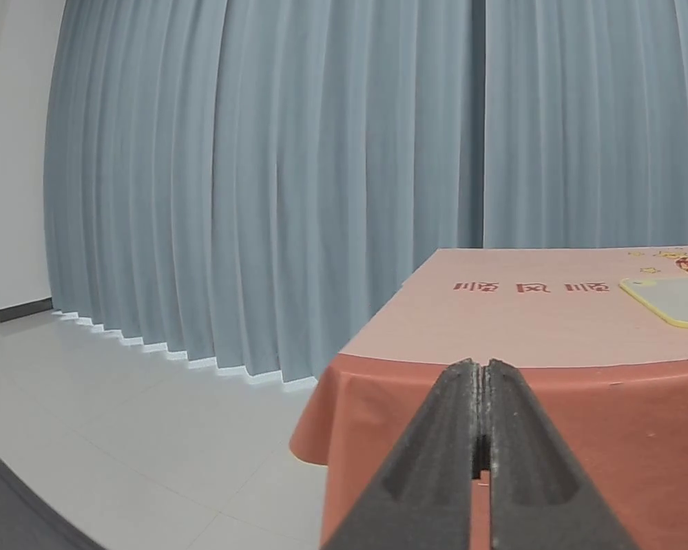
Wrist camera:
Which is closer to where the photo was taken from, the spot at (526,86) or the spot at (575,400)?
The spot at (575,400)
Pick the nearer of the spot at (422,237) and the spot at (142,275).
The spot at (422,237)
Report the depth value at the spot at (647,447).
222 millimeters
